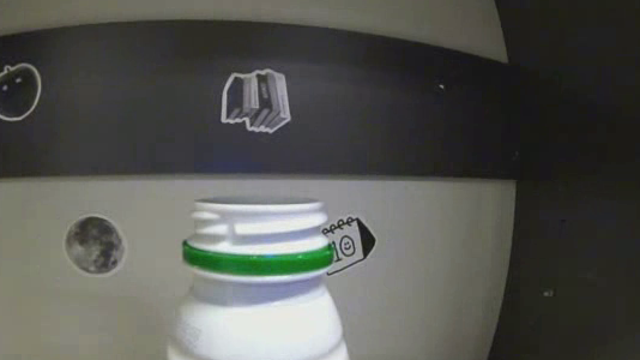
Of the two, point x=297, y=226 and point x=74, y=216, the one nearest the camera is point x=297, y=226.
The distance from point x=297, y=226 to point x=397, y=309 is 0.221 m.
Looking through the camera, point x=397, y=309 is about 0.276 m away.
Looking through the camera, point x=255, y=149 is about 0.239 m away.
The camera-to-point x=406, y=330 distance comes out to 0.280 m.
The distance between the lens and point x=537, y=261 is 0.283 m.
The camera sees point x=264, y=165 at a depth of 0.240 m.
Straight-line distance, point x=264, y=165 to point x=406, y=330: 0.185 m.
